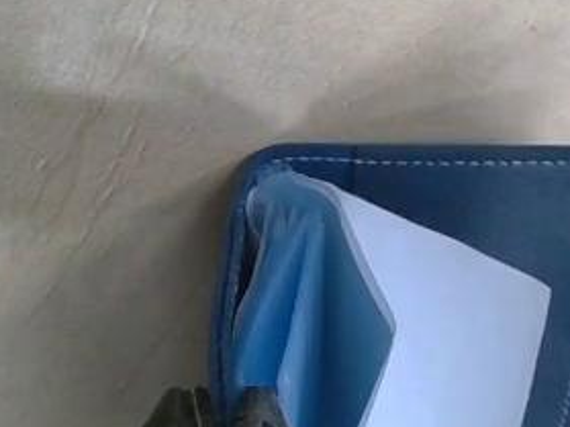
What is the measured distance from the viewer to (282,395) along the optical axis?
0.479ft

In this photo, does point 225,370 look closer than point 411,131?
Yes

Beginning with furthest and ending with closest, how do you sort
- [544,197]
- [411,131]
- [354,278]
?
[411,131] → [544,197] → [354,278]

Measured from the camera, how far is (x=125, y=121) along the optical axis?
169 millimetres

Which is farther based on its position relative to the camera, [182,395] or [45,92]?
[45,92]

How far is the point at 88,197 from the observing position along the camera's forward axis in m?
0.17

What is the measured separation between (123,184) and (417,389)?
0.229 ft

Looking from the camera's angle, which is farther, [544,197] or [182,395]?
[544,197]

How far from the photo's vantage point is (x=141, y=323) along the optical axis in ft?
0.64

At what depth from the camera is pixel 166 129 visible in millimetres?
174

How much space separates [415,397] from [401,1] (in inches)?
3.24

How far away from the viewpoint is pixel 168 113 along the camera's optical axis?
172 mm

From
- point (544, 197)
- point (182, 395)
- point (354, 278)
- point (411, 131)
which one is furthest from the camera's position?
point (411, 131)

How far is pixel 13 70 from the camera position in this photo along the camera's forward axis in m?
0.15

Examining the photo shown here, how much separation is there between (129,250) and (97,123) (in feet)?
0.10

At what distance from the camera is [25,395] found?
0.19 m

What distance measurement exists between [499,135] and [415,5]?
1.95 inches

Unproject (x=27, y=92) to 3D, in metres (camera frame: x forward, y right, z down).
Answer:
(0.156, -0.046, -0.021)

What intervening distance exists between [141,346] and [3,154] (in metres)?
0.06

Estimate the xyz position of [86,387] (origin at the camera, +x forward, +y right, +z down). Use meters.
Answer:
(0.197, -0.045, 0.040)

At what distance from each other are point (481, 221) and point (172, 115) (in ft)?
0.22

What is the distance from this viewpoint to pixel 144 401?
209mm

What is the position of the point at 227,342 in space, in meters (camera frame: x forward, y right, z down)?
(0.145, -0.010, 0.022)
